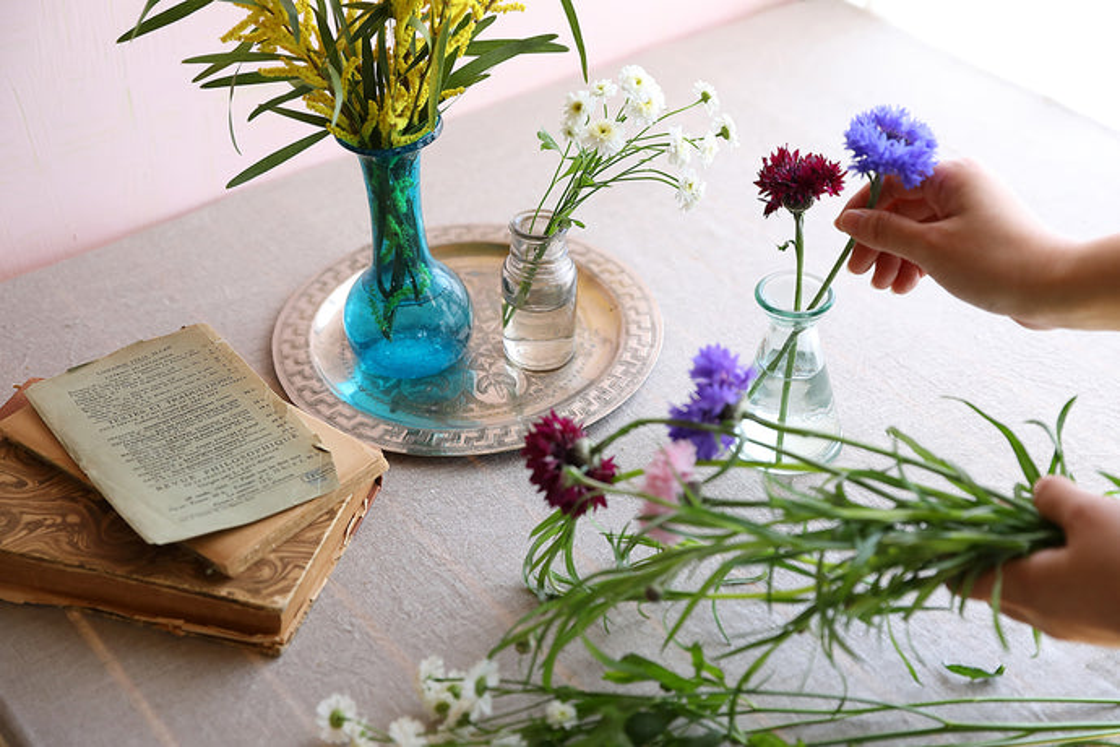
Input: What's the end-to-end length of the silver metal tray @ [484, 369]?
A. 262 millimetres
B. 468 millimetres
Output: A
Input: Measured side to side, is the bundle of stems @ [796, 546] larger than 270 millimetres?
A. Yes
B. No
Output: B
